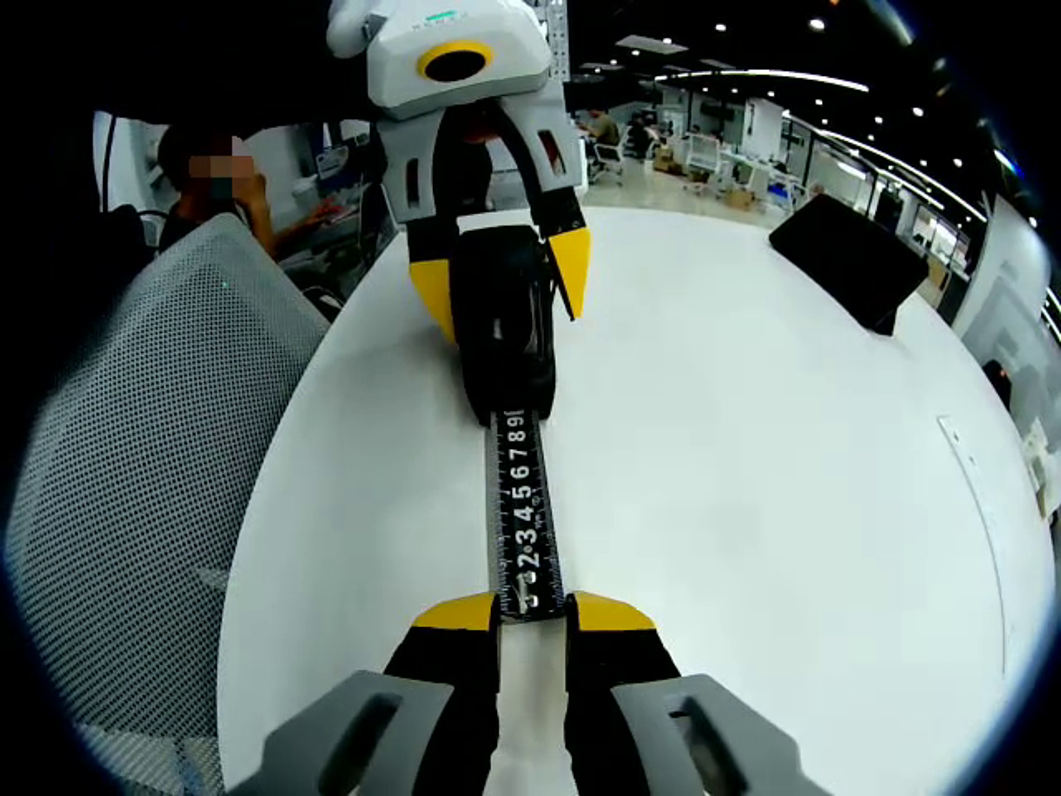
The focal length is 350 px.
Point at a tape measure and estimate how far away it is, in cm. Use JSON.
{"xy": [524, 539], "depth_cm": 13.3}
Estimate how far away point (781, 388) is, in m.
0.20
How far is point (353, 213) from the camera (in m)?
0.84
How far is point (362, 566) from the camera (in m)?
0.14
